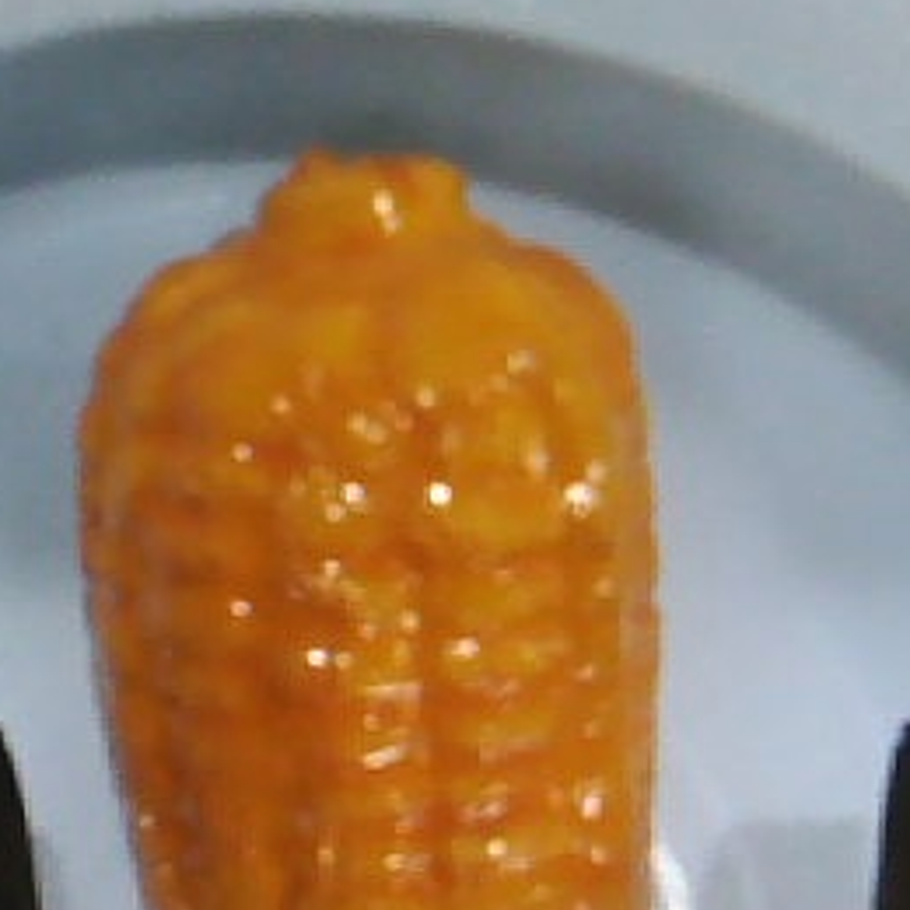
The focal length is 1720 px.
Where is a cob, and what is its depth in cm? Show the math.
Pixel: (379, 754)
Opposite edges: (110, 714), (656, 714)
Size in pixels = 656 - 110 = 546 px
True size: about 3.9 cm
Distance from the camera = focal length * true size / size in pixels = 1720 * 3.9 / 546 = 12.3 cm
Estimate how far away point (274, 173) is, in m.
0.15
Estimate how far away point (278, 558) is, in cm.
11.2
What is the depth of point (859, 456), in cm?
15.2
